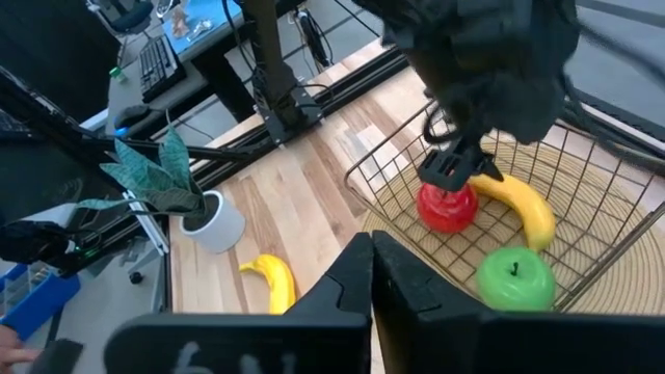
What's the 3D distance pixel (210,168) to the red apple at (447,209)? Tell me briefly.
=> Straight line: 59.1 centimetres.
Determine whether pixel (569,147) or pixel (35,232) is closer to the camera. Tell me briefly.
=> Pixel (569,147) is closest.
Tell me how far into the scene the red apple at (447,209) sits, measured from the camera. Tell me briefly.
=> 43.9 centimetres, roughly.
So which is further, pixel (586,136) or pixel (213,247)? Tell me briefly.
=> The farther one is pixel (213,247).
What's the length of the vector from pixel (58,255) to pixel (586,136)? Tell me briefly.
=> Estimated: 108.8 centimetres.
How much depth separates pixel (613,273) from pixel (210,168)? Tell me briefly.
=> My estimate is 42.8 centimetres.
I'm wondering how far pixel (35,232) is from pixel (213,247). Tell me briefly.
=> Roughly 44.1 centimetres in a straight line.
What's the depth to pixel (58,255)? Tell me briefly.
=> Roughly 78.0 centimetres from the viewpoint.
